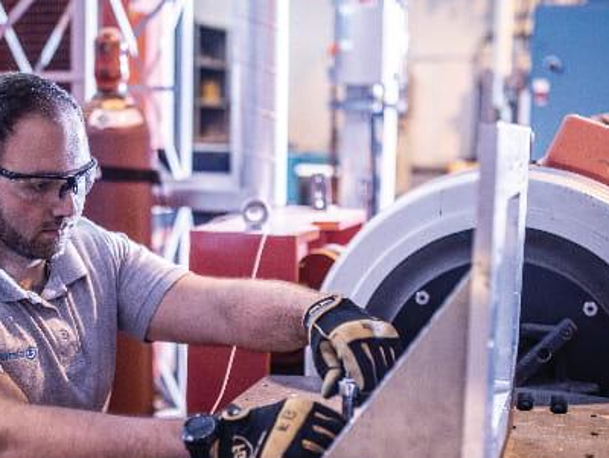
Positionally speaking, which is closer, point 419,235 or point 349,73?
point 419,235

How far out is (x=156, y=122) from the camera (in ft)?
21.2

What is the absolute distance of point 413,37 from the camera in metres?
13.2

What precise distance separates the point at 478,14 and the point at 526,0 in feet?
2.85

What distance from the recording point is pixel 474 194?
183 cm

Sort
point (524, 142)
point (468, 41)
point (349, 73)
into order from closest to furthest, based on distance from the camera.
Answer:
point (524, 142) < point (349, 73) < point (468, 41)

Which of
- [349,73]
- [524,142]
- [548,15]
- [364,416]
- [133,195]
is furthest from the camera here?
[548,15]

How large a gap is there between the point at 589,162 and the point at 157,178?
262 cm

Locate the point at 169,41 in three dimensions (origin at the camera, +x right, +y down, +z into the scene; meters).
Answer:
(-1.00, -1.38, 6.77)

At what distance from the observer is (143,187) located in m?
4.03

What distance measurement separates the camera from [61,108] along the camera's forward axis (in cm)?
184

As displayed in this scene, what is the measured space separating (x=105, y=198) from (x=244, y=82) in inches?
31.1

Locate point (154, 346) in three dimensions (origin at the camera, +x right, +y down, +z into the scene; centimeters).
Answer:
(-81, 64, 487)

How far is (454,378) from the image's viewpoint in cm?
99

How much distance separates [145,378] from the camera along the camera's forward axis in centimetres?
414

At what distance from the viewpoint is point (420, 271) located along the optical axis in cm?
190

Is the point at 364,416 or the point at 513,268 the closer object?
the point at 364,416

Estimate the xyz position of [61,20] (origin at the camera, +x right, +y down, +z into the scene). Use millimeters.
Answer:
(-1468, -1261, 5491)

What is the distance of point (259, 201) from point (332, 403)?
4.36 feet

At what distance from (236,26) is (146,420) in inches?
113

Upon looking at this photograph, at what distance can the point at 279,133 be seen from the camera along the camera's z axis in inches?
161

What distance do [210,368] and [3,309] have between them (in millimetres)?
1119

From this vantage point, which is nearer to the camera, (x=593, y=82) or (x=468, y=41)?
(x=593, y=82)
